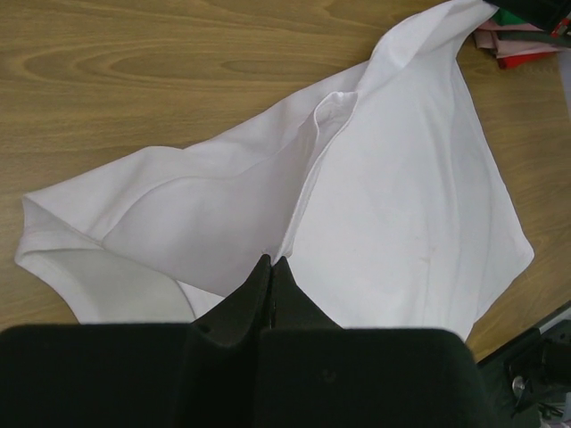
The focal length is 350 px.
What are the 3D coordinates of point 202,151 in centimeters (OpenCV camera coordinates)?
(-7.3, -5.7, 29.9)

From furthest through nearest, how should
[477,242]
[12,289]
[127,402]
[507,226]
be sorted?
[507,226]
[477,242]
[12,289]
[127,402]

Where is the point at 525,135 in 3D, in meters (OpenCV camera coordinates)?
(0.399, -0.138, 0.581)

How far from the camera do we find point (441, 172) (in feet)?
1.519

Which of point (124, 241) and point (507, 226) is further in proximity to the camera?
point (507, 226)

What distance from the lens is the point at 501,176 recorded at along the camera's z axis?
53.5 centimetres

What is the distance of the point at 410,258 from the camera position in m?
0.419

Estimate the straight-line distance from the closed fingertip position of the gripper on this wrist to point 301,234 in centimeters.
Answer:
19.8

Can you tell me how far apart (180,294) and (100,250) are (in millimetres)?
70

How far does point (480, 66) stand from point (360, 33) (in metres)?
0.242

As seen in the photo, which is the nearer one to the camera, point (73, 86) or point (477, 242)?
point (73, 86)

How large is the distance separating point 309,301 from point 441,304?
1.318 feet

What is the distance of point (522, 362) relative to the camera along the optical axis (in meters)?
0.499

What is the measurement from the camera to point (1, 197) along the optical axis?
0.774 feet

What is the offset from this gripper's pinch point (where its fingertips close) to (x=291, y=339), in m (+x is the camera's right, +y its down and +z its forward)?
(0.007, -0.007, -0.116)

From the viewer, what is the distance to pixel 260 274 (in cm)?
11.8

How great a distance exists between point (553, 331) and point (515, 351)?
10.6 centimetres

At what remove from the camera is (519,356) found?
0.499m

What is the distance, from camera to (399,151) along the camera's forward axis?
0.426m

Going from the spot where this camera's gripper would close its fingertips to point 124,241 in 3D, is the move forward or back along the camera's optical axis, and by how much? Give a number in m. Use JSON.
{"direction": "forward", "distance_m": 0.106}

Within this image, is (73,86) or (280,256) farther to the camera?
(73,86)

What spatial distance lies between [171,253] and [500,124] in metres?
0.543

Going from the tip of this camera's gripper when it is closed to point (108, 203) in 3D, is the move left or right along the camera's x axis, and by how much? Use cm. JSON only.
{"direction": "left", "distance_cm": 12.7}

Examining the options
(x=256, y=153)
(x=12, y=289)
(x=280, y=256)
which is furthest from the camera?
(x=256, y=153)

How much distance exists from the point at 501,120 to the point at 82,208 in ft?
1.942

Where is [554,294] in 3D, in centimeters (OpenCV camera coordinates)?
(44.6, 12.8, 57.7)

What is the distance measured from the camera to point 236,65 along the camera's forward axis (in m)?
0.332
